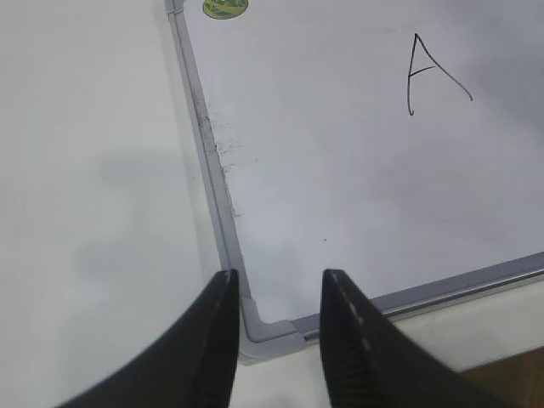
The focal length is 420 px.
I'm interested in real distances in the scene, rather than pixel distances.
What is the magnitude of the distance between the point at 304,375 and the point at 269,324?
41 mm

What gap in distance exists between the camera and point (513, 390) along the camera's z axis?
277mm

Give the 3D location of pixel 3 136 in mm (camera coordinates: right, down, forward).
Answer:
(-262, -52, 412)

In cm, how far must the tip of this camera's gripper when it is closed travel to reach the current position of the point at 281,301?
19.5

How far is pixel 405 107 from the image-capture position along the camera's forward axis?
399 mm

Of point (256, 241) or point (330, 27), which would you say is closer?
point (256, 241)

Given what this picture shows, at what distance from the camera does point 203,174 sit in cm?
37.4

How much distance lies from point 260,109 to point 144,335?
0.227m

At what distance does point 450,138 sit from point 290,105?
5.92 inches

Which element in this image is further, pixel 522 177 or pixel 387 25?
pixel 387 25

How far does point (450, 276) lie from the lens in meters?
0.312

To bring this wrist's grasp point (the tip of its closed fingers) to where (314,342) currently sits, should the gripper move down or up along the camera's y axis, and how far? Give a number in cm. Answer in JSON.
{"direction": "down", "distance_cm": 7.1}

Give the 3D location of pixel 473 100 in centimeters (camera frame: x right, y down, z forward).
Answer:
(19.0, -8.5, 39.9)

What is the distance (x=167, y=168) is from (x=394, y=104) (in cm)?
22.2

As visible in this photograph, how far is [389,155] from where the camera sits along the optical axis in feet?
1.218

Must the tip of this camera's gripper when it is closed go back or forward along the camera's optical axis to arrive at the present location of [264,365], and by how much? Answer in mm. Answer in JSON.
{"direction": "forward", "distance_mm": 170}

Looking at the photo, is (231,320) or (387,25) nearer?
(231,320)

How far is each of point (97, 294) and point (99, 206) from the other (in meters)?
0.079

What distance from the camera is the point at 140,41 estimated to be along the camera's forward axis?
47.4 cm

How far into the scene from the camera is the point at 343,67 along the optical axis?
0.432 m

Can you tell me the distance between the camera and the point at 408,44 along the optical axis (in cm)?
44.4

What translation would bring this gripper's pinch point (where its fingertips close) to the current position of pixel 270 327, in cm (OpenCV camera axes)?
(-0.4, 6.3, 17.9)

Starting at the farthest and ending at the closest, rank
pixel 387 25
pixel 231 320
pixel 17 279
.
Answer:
pixel 387 25 > pixel 17 279 > pixel 231 320

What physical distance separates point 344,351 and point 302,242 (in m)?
0.244

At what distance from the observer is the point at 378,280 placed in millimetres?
313

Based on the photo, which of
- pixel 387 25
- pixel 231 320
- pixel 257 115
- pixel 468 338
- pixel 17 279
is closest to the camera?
pixel 231 320

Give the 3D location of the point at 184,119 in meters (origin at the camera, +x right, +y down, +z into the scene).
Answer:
(-0.086, -0.069, 0.410)
